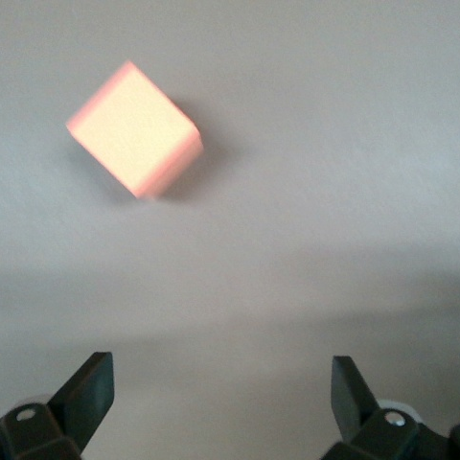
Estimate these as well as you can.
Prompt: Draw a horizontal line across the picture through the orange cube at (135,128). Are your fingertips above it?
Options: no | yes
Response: no

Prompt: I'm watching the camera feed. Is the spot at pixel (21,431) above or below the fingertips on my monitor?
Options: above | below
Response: below

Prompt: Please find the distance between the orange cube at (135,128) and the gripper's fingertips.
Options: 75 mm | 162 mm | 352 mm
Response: 162 mm

